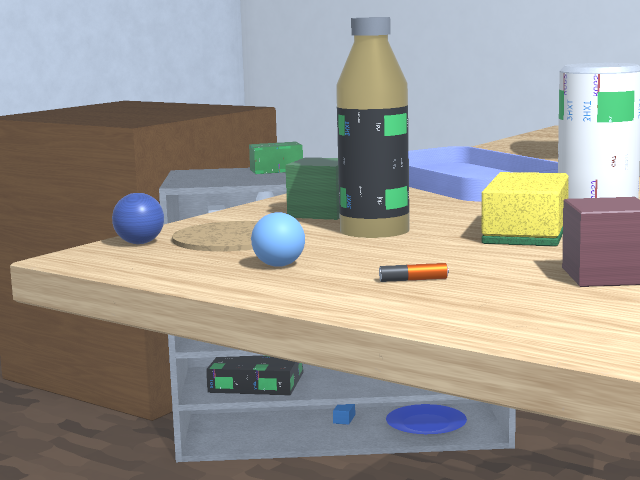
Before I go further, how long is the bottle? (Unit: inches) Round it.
7 inches

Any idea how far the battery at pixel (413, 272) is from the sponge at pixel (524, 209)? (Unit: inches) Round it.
5 inches

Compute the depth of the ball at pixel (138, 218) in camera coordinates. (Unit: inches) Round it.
33 inches

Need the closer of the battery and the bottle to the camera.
The battery

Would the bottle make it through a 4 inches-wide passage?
Yes

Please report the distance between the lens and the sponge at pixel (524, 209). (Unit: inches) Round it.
32 inches

